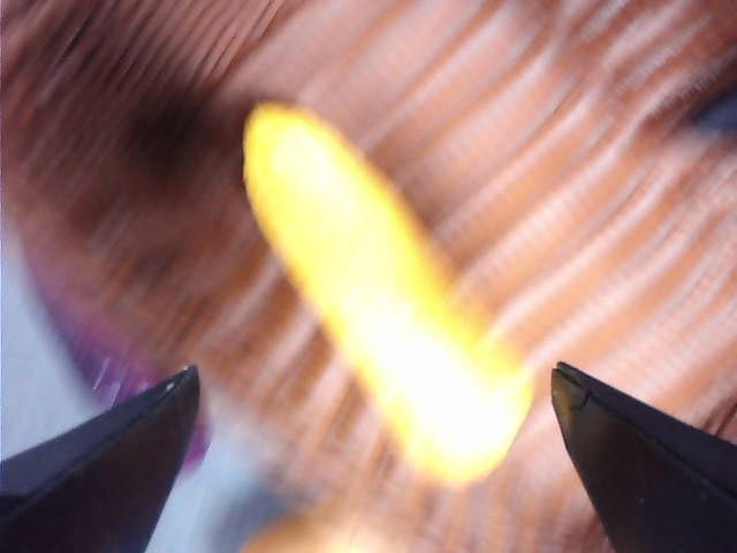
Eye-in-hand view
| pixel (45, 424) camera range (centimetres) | 26.9 |
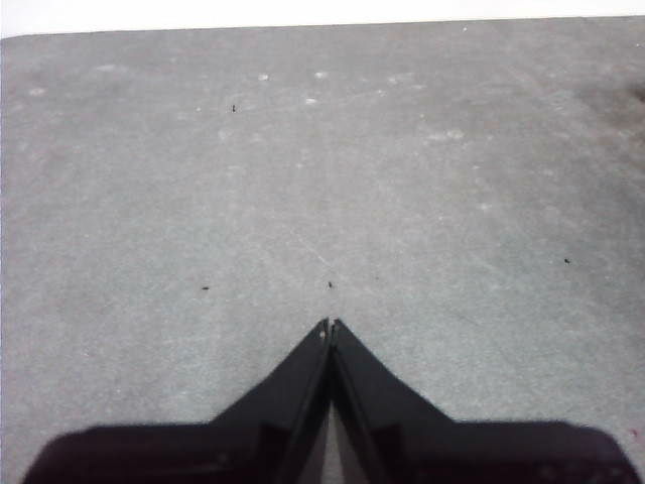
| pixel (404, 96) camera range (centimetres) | 47.5 |
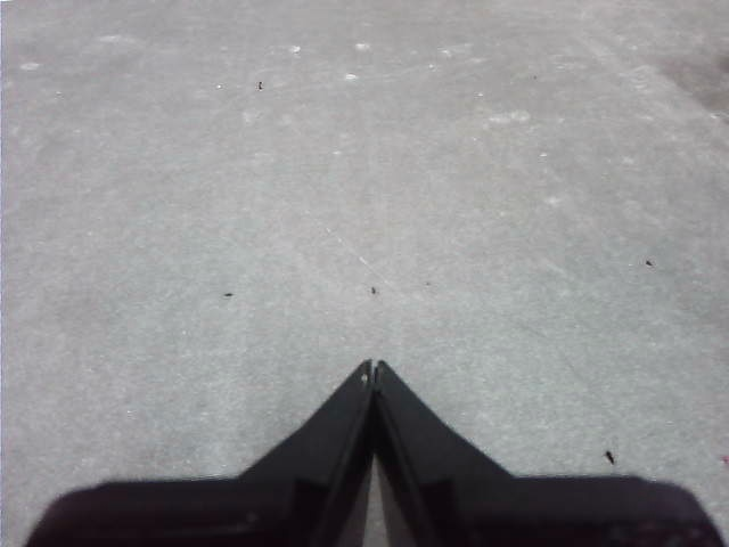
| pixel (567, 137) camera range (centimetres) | 37.2 |
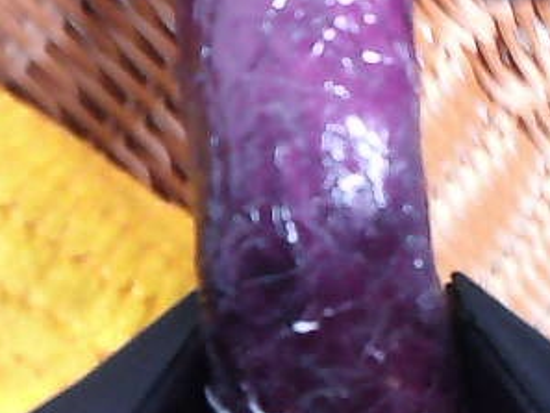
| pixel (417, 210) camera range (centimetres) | 9.7 |
